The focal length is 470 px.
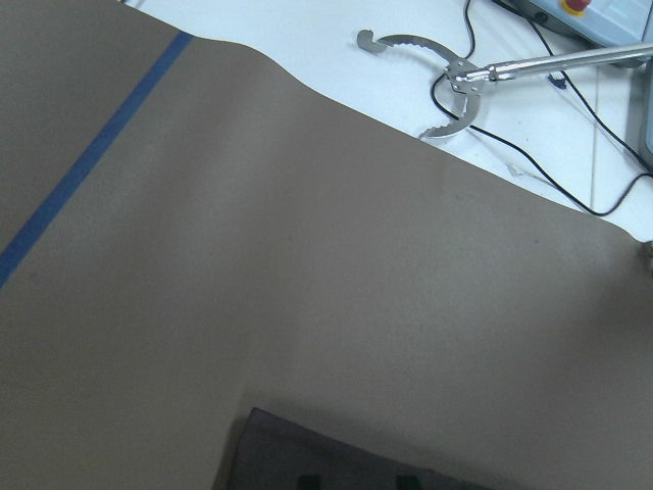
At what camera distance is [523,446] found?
0.26 metres

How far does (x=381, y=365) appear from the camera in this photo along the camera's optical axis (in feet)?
0.85

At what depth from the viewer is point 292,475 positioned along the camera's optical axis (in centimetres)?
22.4

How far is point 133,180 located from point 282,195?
3.33 inches

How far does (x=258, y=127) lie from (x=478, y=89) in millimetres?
307

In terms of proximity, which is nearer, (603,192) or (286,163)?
(286,163)

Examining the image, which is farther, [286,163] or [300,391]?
[286,163]

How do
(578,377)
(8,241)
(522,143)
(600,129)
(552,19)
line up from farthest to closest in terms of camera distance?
(552,19) > (600,129) > (522,143) > (578,377) > (8,241)

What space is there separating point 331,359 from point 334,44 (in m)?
0.38

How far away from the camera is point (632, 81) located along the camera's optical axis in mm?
632

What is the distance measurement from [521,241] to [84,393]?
276 mm

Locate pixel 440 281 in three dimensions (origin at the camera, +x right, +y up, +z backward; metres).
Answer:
(0.070, -0.021, -0.293)

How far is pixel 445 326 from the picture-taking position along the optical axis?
11.06 inches

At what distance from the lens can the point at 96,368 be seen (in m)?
0.22

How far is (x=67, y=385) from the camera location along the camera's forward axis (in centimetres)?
21.5

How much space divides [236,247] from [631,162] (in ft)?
1.67

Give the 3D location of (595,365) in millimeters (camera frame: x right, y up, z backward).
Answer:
(168, -74, -297)

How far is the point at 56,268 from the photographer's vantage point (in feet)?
0.77

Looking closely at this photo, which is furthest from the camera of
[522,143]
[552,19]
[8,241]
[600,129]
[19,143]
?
[552,19]

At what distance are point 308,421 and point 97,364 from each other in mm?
104

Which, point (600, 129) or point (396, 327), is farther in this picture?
point (600, 129)

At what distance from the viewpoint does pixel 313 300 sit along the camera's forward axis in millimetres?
265

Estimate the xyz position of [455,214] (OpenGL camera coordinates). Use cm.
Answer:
(8.6, 2.2, -31.8)
